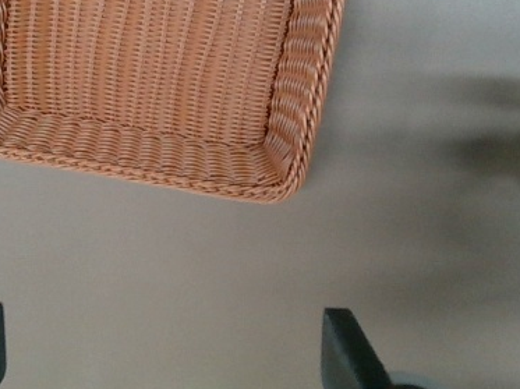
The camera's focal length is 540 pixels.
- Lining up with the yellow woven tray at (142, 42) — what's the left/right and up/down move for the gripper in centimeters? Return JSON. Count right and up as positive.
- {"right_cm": -4.5, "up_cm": 11.8}
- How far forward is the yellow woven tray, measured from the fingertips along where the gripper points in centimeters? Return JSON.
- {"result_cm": 38.1}
